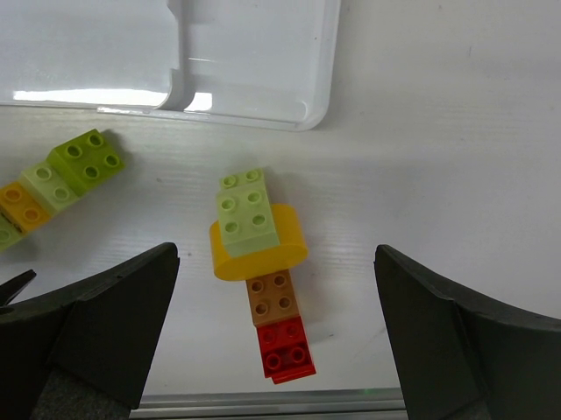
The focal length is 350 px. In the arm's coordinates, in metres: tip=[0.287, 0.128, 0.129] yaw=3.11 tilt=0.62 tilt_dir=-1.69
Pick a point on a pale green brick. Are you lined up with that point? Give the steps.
Pale green brick: pixel (41, 181)
Going straight down, the gripper lands at: (273, 218)
Gap right in the image ≈ -0.145 m
Gap up in the image ≈ 0.018 m
Image right, in the arm's axes = (cos(yaw), sin(yaw)) = (cos(3.11), sin(3.11)) = (-1.000, 0.032)
Image up, in the arm's axes = (-sin(yaw), cos(yaw)) = (-0.032, -1.000)
Move = gap right × image right + gap up × image up = -0.145 × (-1.000, 0.032) + 0.018 × (-0.032, -1.000) = (0.144, -0.023) m
New position = tip + move = (0.287, 0.128) + (0.144, -0.023) = (0.431, 0.105) m
Length of the move = √(0.144² + (-0.023)²) = 0.146 m
Lined up (within 0.02 m)? 0.146 ≥ 0.02, so no
